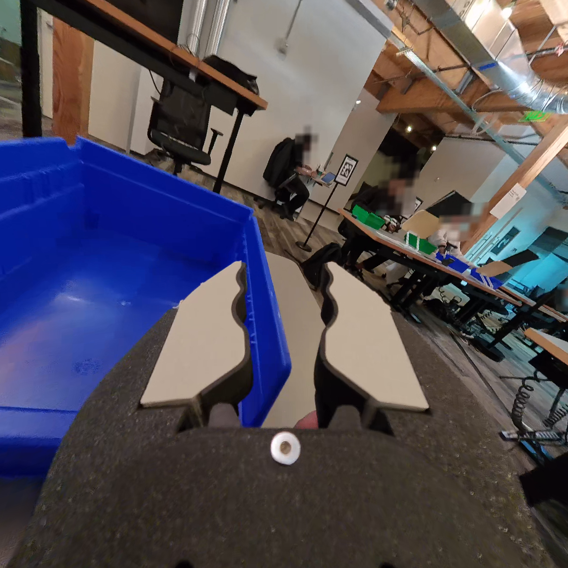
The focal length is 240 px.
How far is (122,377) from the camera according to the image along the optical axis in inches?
2.61

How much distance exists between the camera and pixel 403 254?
2.183m

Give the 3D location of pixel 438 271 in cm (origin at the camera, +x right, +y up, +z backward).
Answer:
(151.1, 12.6, -233.0)

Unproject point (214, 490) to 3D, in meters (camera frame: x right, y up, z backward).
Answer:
(-0.013, -0.038, -0.043)

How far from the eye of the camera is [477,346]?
301.1 centimetres

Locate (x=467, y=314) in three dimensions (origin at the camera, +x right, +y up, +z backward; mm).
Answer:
(2520, -413, -3276)

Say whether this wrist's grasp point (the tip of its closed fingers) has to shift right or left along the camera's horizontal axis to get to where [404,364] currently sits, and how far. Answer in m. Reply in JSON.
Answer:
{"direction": "right", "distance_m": 0.035}

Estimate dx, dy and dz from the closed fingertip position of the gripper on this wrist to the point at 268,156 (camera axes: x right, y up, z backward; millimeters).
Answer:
(-261, 2164, -3925)

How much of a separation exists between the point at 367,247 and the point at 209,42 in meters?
3.397

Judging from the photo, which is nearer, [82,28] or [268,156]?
[82,28]

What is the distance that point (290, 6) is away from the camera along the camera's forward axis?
10.420 feet

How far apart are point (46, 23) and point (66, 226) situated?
415.0 centimetres

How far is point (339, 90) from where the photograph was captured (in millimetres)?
3809

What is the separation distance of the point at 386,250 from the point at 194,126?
2.242m

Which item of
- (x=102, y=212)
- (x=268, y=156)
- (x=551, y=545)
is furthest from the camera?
(x=268, y=156)

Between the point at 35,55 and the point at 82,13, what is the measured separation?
1.504ft

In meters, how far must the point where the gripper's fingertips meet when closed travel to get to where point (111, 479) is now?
0.113

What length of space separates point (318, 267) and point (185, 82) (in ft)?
5.372

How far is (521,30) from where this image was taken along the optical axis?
303.0cm

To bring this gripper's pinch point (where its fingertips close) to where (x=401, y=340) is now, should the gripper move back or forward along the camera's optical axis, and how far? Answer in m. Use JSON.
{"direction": "back", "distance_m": 0.064}

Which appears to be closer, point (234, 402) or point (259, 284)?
point (234, 402)

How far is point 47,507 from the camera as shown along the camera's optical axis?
44 mm

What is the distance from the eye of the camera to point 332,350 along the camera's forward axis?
76 millimetres

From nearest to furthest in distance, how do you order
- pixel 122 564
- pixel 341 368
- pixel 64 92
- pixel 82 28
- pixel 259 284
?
pixel 122 564 → pixel 341 368 → pixel 259 284 → pixel 82 28 → pixel 64 92

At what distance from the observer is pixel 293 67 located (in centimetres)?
352.3

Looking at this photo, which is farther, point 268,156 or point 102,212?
point 268,156

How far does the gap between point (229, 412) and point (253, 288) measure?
15.4 centimetres
